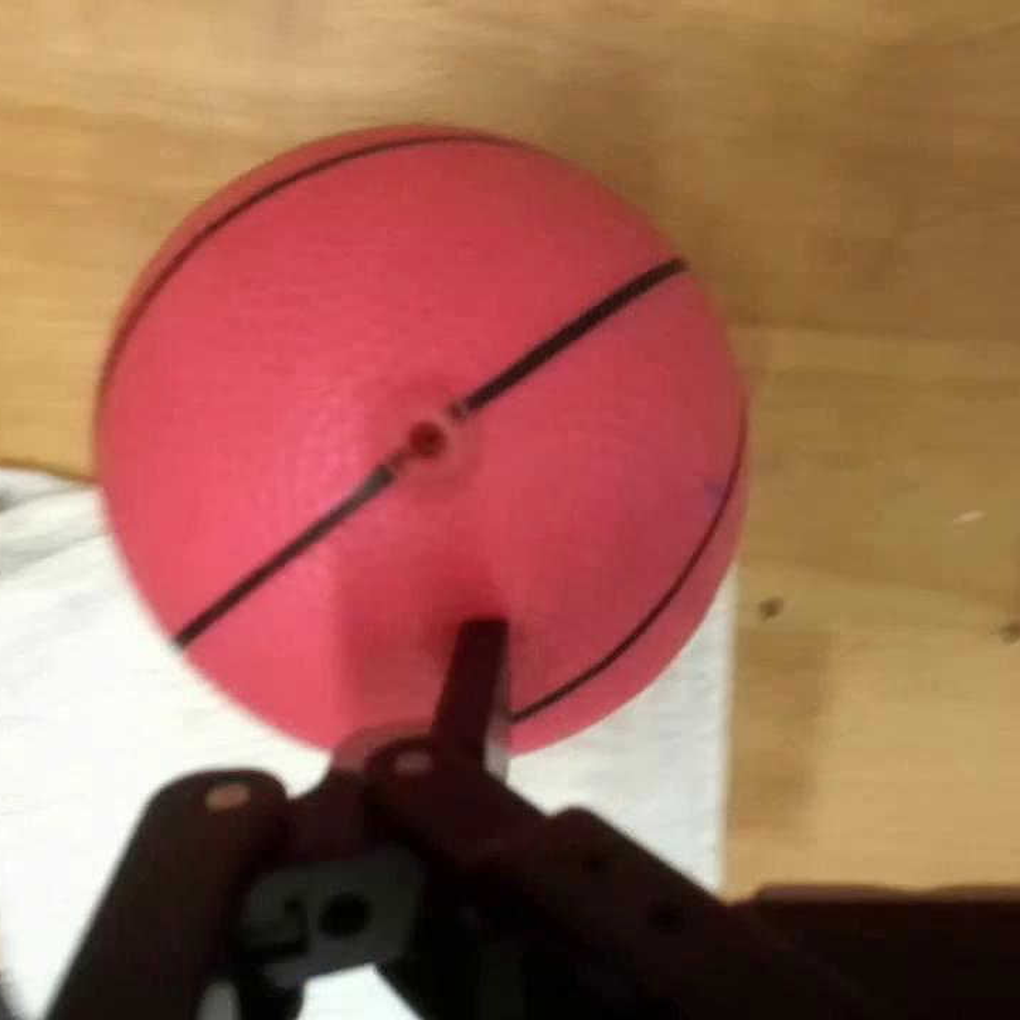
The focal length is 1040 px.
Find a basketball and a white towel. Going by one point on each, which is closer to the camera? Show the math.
Basketball: at (424, 415), depth ≈ 14.5 cm
White towel: at (77, 717), depth ≈ 27.9 cm
Compare the depths: 14.5 < 27.9
Closer to the camera: basketball
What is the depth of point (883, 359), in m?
0.25
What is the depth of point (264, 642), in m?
0.16
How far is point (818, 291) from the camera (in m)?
0.24
